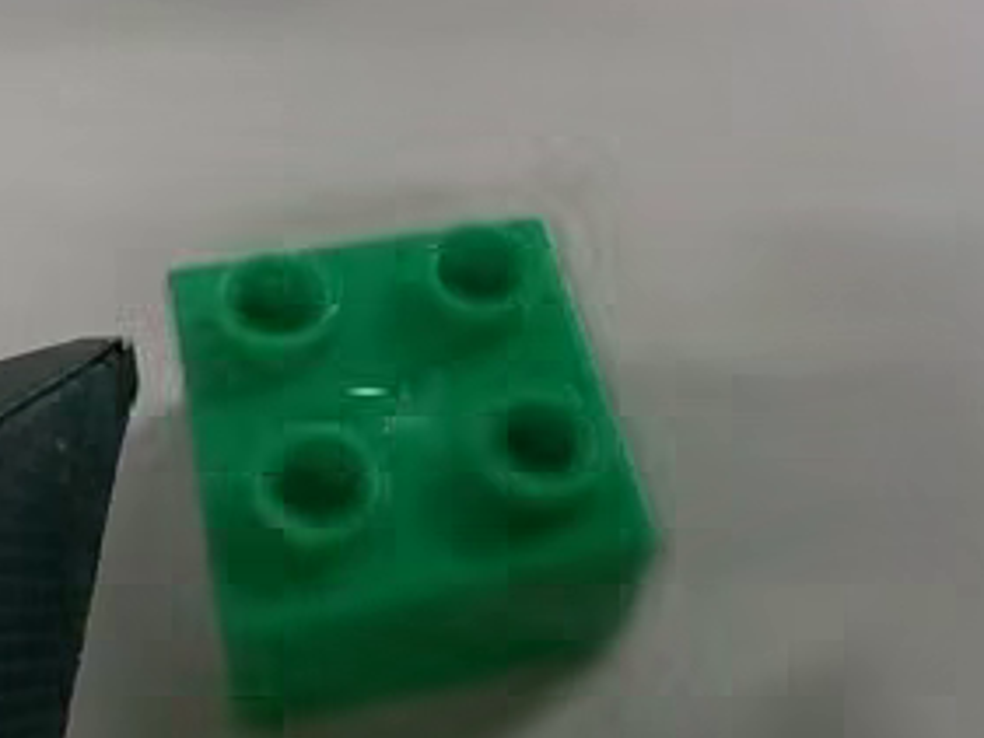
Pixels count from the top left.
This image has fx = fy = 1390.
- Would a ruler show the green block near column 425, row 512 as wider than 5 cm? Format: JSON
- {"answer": false}
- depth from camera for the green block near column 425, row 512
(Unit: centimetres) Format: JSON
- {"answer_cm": 10.4}
